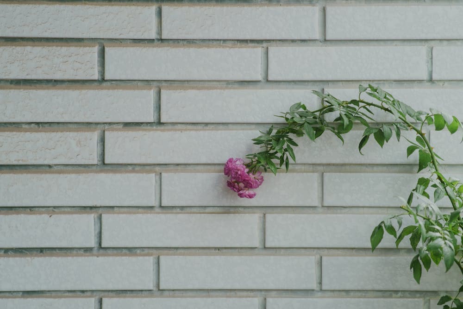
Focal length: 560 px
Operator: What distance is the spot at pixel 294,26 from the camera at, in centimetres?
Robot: 83.6 centimetres.
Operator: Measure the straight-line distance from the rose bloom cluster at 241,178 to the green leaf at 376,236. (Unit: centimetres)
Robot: 20.7 centimetres.
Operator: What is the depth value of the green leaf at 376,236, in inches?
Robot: 30.9 inches.
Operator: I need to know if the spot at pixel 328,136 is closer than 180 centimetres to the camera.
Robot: Yep.
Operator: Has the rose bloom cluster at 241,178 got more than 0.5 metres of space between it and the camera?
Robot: Yep.
